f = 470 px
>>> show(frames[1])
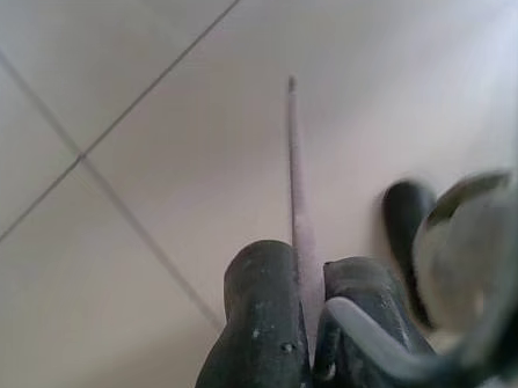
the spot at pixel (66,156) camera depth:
68 centimetres.
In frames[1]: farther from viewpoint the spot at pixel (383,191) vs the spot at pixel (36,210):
The spot at pixel (36,210).
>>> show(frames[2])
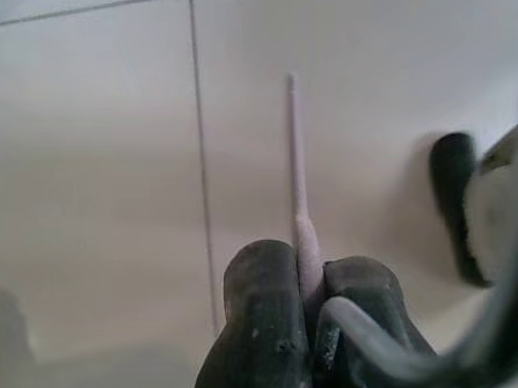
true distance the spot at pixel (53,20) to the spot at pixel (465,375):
78 centimetres.
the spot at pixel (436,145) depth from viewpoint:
56 centimetres.
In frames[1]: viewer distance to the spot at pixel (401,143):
56 centimetres.
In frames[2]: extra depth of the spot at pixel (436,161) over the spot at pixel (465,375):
49 centimetres.
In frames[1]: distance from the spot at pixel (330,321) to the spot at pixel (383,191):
52 centimetres.
